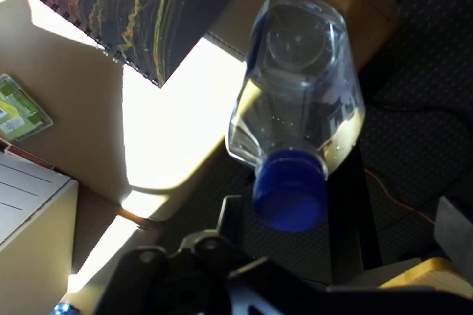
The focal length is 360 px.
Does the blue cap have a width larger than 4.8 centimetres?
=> Nope
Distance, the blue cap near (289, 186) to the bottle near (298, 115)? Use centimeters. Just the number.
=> 5.2
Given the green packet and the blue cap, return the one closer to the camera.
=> blue cap
